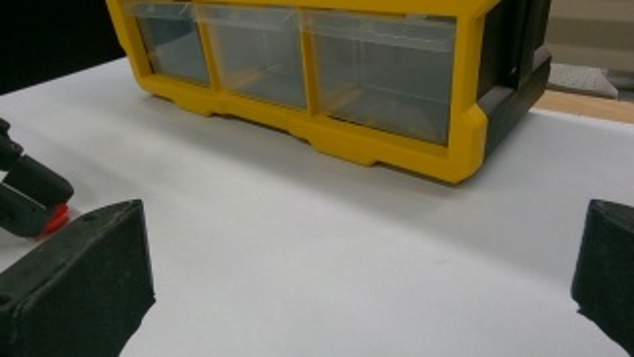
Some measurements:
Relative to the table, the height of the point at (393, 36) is 9.4 cm.
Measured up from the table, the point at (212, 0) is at 10.8 cm.
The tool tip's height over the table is 9.4 cm.
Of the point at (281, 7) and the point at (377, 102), the point at (281, 7) is higher.
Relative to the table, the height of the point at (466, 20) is 10.6 cm.
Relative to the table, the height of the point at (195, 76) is 3.4 cm.
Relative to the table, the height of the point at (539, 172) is 0.0 cm.
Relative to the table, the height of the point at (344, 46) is 8.1 cm.
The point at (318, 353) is 0.0 cm above the table.
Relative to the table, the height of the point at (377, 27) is 9.9 cm.
